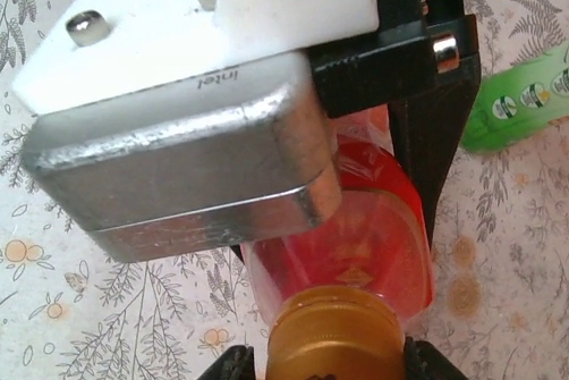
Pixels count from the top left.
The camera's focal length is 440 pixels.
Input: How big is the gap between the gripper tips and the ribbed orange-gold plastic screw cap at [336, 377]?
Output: 0.7 centimetres
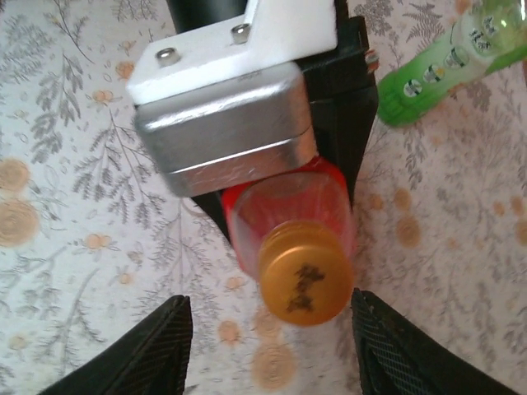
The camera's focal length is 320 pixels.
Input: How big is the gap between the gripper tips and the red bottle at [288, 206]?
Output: 4.6 centimetres
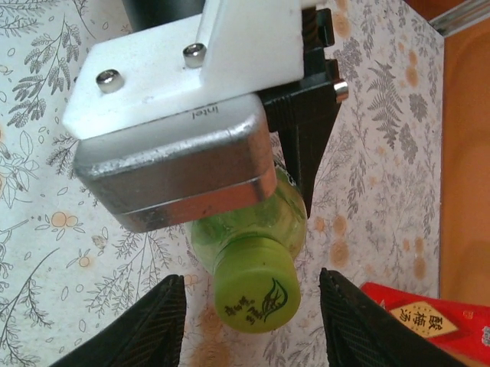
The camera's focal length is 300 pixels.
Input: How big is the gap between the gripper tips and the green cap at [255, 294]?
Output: 0.6 centimetres
